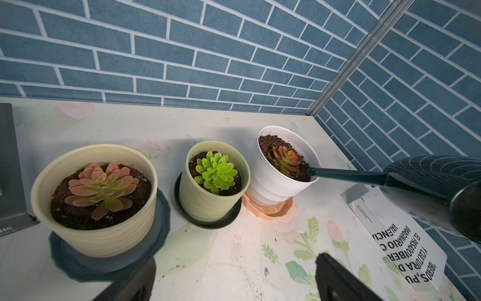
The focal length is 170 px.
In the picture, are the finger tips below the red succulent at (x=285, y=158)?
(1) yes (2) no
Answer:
(1) yes
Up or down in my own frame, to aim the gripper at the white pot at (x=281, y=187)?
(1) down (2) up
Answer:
(1) down
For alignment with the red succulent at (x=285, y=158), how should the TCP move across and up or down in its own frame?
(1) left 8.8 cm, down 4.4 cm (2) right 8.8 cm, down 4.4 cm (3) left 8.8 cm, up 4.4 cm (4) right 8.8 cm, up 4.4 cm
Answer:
(2) right 8.8 cm, down 4.4 cm
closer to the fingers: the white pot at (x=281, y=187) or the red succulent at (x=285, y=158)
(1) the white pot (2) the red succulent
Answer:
(1) the white pot
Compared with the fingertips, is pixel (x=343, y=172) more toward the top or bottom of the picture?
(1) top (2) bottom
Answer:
(1) top
